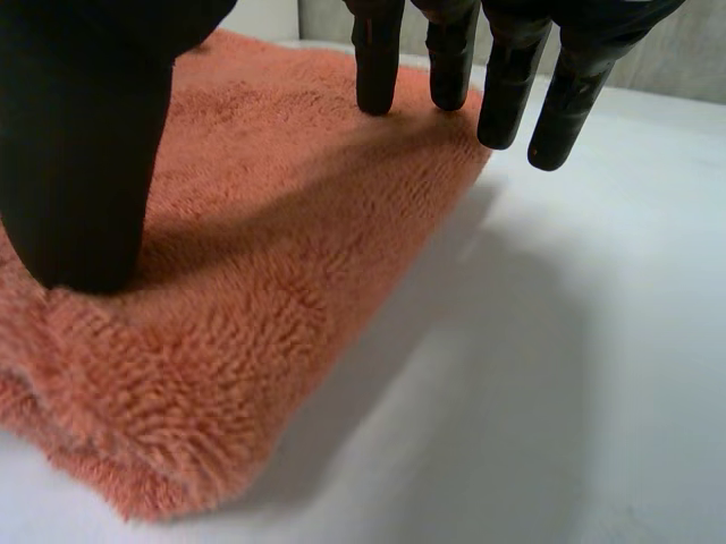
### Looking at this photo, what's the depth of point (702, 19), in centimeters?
Along the camera's viewing axis, point (702, 19) is 45.7 centimeters out.

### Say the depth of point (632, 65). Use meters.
Seen from the camera, point (632, 65) lies at a depth of 0.511 meters.

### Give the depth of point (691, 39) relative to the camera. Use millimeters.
The distance between the lens and point (691, 39) is 468 millimeters.

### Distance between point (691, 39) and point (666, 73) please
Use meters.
The vector from point (691, 39) to point (666, 73) has a length of 0.036 meters.

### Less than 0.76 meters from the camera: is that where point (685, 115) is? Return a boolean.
True

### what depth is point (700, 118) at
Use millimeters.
Point (700, 118) is at a depth of 405 millimeters.

